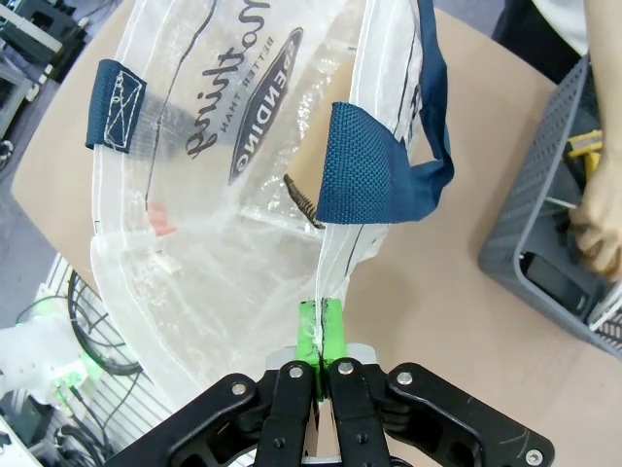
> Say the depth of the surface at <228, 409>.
roughly 8.8 centimeters
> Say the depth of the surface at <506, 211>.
roughly 35.3 centimeters
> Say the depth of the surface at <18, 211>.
roughly 152.2 centimeters
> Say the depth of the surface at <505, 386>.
roughly 36.8 centimeters
